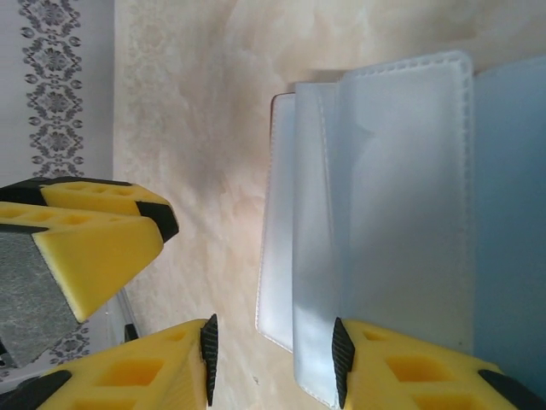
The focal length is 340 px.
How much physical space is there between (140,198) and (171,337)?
8.9 cm

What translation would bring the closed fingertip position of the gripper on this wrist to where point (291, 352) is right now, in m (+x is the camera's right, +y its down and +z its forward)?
(0.008, 0.030, 0.059)

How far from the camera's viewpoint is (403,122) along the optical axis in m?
0.091

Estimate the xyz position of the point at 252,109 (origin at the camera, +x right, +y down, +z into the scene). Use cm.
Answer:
(-1.0, -4.9, 16.7)

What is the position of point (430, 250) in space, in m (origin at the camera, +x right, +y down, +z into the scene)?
(0.040, 0.011, 0.085)

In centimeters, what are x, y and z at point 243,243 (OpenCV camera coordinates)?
(-1.6, 1.9, 18.4)

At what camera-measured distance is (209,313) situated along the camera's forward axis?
0.230 m

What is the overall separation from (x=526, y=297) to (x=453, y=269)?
0.050 ft

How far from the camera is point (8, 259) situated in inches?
4.27

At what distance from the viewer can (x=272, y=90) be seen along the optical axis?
152 mm

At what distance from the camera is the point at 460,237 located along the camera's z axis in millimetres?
80

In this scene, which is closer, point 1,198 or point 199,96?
point 1,198

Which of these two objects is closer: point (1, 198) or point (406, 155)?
point (406, 155)

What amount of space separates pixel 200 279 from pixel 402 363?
0.616 ft

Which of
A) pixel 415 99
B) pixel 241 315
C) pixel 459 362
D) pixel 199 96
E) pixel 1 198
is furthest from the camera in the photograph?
pixel 199 96

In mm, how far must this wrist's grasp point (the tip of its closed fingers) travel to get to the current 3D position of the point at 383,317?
31

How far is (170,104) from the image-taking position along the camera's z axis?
272 mm

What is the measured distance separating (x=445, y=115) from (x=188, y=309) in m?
0.235

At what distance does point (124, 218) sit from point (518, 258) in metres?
0.123

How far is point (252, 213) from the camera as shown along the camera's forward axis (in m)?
0.174

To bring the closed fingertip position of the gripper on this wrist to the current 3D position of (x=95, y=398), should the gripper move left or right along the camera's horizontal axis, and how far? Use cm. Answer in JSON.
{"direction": "left", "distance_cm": 3.2}

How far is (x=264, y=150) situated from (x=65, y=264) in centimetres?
9.5

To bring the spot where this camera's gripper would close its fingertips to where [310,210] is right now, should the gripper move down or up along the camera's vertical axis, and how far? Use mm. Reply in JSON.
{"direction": "up", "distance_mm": 35}

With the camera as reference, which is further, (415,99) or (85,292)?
(85,292)

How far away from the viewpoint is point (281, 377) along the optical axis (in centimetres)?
16.1

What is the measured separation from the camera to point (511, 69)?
2.94 inches

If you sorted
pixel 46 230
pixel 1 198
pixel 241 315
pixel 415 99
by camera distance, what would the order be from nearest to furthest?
pixel 415 99, pixel 46 230, pixel 1 198, pixel 241 315
